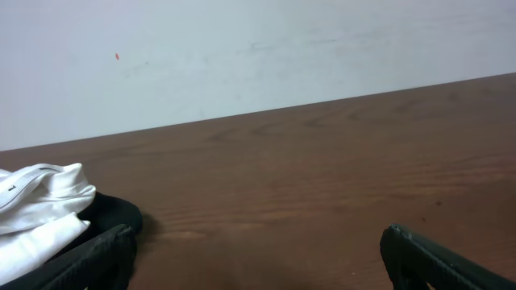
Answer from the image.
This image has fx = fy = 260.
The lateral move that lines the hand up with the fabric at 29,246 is 16.0cm left.
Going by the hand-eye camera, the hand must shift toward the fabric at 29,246 down.
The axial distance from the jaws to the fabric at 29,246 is 6.0cm.
